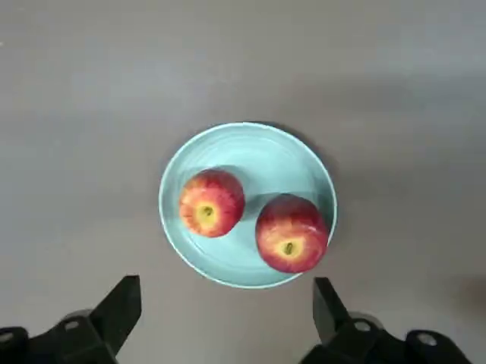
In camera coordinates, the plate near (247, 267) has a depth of 36 cm.
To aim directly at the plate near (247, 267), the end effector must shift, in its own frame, down.
